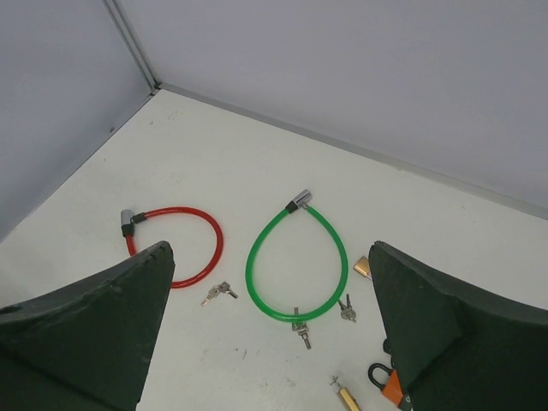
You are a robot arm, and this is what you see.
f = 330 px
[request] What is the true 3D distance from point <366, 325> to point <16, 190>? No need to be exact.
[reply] roughly 33 in
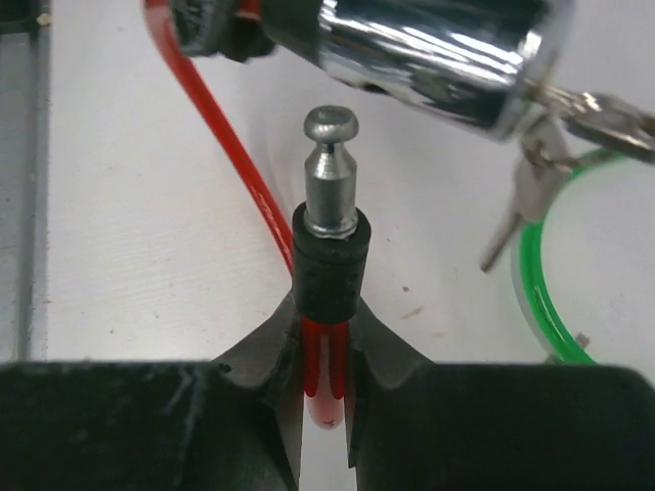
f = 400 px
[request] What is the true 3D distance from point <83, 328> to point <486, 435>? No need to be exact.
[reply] roughly 11 in
